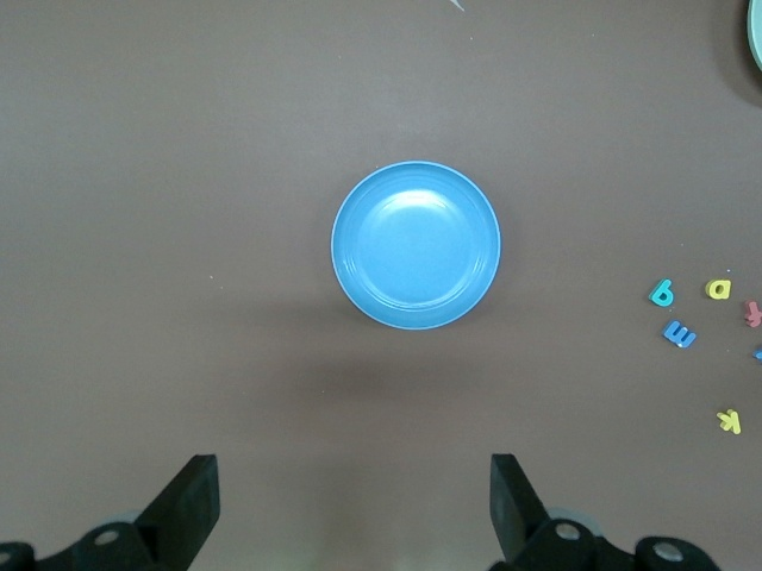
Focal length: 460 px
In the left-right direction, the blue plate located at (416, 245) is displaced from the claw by 4.7 cm to the right.
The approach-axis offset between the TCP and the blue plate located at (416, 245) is 39.9 cm.
